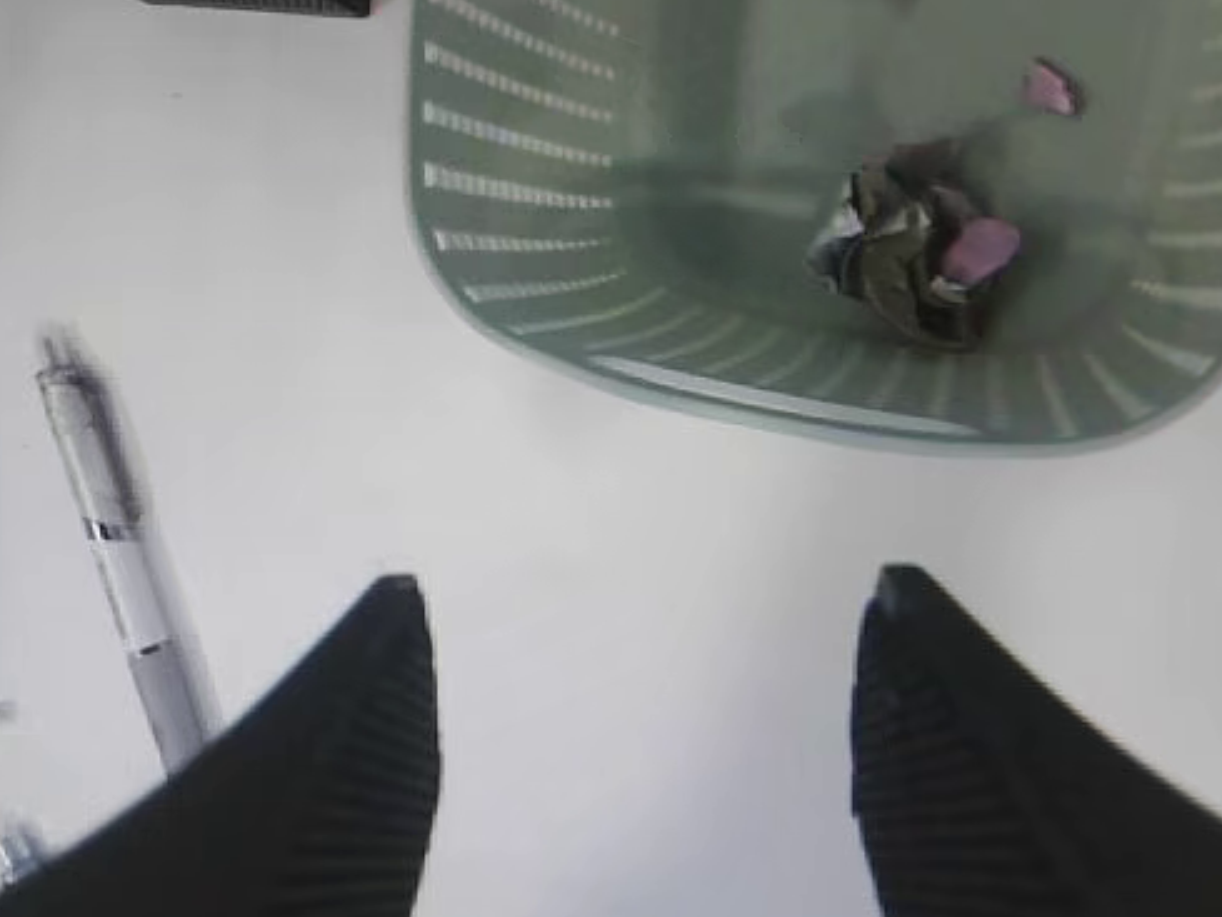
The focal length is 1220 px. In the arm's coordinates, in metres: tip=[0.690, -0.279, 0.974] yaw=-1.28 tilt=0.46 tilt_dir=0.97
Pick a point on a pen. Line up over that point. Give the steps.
Pen: at (73, 393)
Spot straight below the gripper: (844, 402)
Offset right in the image: about -0.216 m
Offset up in the image: about -0.003 m
Image right, in the arm's axes = (cos(yaw), sin(yaw)) = (cos(-1.28), sin(-1.28)) = (0.287, -0.958)
Image up, in the arm's axes = (-sin(yaw), cos(yaw)) = (0.958, 0.287)
Move = offset right * image right + offset up * image up = -0.216 * (0.287, -0.958) + (-0.003) * (0.958, 0.287) = (-0.065, 0.206) m
Goal = tip + move = (0.690, -0.279) + (-0.065, 0.206) = (0.625, -0.073) m
Distance to move = sqrt((-0.065)^2 + 0.206^2) = 0.216 m
Lined up before the move (within 0.02 m)? 0.216 >= 0.02, so no
